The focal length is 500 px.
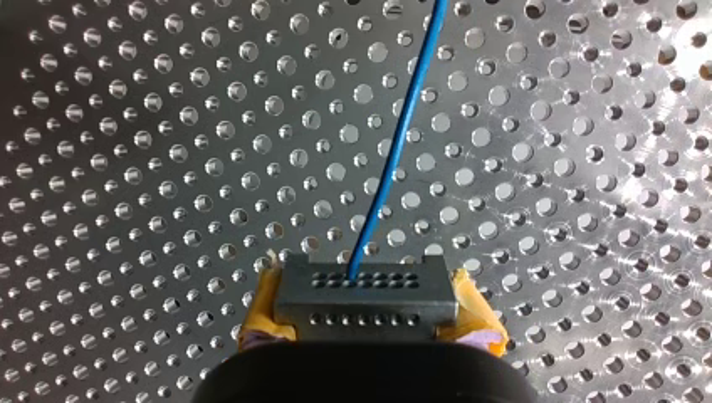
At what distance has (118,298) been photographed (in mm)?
281

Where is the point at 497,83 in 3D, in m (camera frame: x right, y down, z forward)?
(0.065, -0.061, 0.234)

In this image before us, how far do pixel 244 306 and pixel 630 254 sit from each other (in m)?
0.194

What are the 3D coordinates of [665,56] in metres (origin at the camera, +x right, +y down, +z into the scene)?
(0.135, -0.070, 0.223)

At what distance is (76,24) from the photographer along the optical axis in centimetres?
25.7

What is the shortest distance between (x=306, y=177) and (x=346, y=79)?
0.169 feet

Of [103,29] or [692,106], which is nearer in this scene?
[692,106]

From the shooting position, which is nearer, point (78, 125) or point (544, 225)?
point (544, 225)

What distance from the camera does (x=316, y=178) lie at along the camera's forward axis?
25.3 cm

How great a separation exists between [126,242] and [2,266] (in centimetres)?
7.8

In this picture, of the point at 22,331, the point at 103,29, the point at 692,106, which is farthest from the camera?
the point at 22,331

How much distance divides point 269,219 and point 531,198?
0.130 m

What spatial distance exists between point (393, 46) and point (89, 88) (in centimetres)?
15.7

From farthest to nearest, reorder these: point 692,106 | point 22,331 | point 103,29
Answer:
point 22,331 > point 103,29 > point 692,106

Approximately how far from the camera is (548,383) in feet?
0.835

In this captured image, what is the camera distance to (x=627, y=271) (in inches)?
9.47

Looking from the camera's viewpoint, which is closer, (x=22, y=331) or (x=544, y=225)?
(x=544, y=225)

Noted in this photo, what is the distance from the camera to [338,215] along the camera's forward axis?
25.5 centimetres

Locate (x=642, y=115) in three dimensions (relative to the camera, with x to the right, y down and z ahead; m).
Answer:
(0.128, -0.045, 0.228)

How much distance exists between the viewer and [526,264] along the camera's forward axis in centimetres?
24.6

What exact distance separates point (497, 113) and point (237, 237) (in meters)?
0.144

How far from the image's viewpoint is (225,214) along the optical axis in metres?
0.263

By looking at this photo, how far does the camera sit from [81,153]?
10.56 inches
